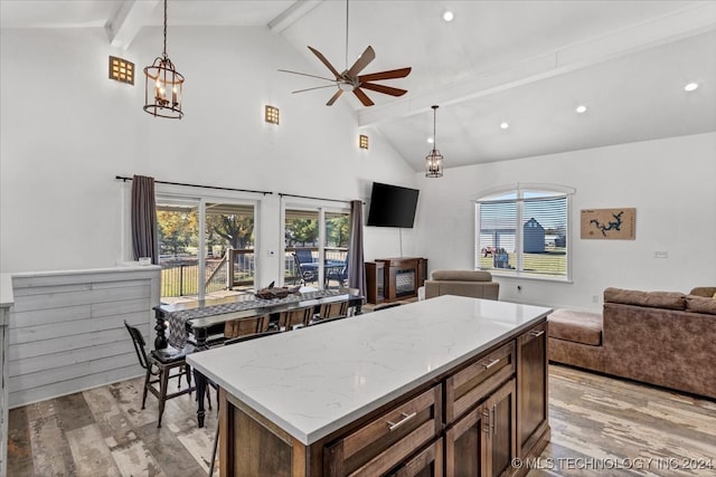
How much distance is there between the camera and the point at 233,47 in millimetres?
5430

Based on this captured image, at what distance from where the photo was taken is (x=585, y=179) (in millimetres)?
6684

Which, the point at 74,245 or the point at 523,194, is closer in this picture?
the point at 74,245

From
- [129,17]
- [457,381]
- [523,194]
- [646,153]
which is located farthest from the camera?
[523,194]

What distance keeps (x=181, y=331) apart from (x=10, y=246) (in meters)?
2.28

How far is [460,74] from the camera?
579cm

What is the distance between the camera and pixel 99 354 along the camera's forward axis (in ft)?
12.0

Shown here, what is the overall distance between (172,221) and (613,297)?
5.34 m

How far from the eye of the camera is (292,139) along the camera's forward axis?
6.27m

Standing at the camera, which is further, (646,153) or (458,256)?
(458,256)

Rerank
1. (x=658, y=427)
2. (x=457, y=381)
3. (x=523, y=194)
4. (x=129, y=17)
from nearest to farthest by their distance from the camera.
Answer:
(x=457, y=381) → (x=658, y=427) → (x=129, y=17) → (x=523, y=194)

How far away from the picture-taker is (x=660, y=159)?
19.5ft

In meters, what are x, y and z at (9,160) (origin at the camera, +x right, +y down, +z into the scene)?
(-3.54, -0.79, 3.70)

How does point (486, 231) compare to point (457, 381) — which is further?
point (486, 231)

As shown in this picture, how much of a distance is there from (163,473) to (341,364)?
5.60 feet

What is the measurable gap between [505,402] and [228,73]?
5498mm

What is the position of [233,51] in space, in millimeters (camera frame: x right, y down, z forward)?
(-1860, -2785, 5430)

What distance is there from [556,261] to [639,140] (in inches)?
97.4

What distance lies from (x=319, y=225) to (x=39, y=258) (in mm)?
4040

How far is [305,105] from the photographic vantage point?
6480mm

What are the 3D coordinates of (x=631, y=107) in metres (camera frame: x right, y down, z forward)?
(4.14, -1.98, 5.51)

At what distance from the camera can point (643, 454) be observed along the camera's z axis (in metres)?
2.48

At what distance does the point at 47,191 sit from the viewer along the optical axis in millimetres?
3928
